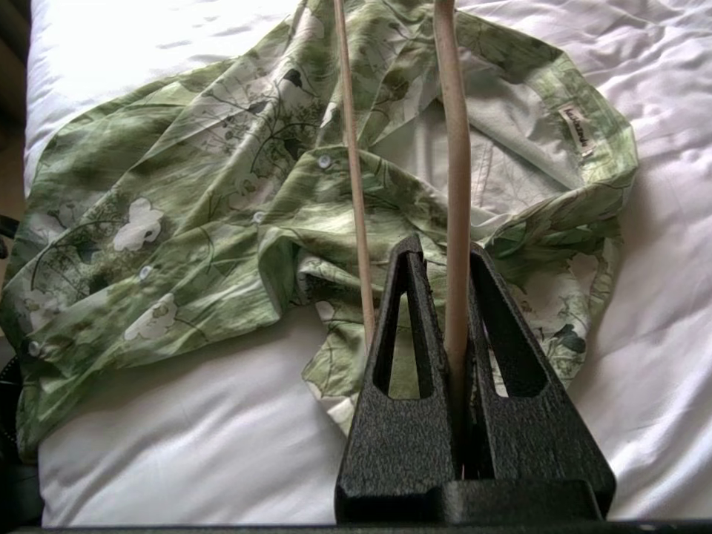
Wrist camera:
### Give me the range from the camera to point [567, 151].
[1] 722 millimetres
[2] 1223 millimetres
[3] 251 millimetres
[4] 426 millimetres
[4] 426 millimetres

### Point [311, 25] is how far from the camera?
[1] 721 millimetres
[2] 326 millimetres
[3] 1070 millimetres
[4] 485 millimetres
[4] 485 millimetres

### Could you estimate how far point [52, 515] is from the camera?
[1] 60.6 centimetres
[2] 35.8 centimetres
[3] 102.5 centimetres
[2] 35.8 centimetres

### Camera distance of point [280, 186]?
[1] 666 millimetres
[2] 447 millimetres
[2] 447 millimetres

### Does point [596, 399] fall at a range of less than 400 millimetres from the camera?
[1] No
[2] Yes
[2] Yes

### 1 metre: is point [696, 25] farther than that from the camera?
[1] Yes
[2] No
[2] No

